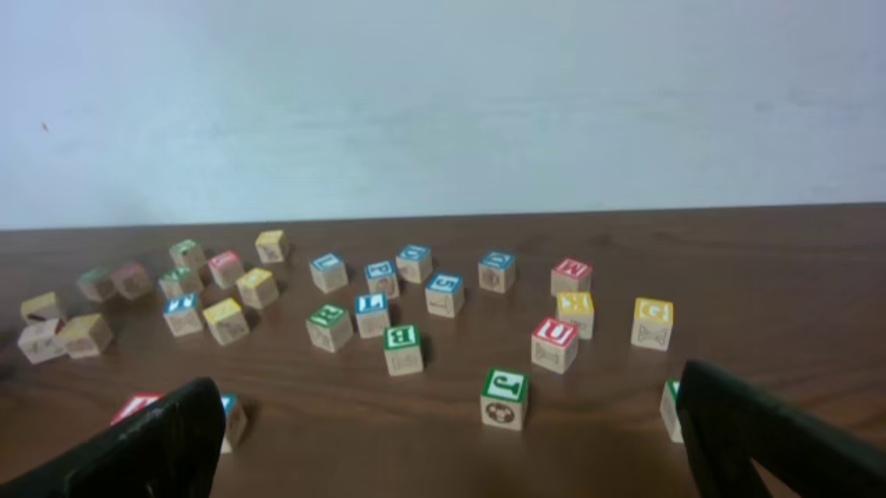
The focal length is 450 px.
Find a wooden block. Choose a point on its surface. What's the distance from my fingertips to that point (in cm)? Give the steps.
Where the fingertips would meet: pixel (437, 411), depth ≈ 9.5 cm
Wooden block: pixel (654, 311), depth ≈ 38.6 cm
Ahead = object depth - fingertip depth = 38.6 - 9.5 = 29.1 cm
Right of the fingertips ≈ 18.6 cm
Down from the fingertips ≈ 2.2 cm
Distance = √(ahead² + right² + down²) = √(29.1² + 18.6² + 2.2²) = 34.6 cm
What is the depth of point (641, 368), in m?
0.370
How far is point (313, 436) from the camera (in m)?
0.346
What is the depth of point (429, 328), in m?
0.442
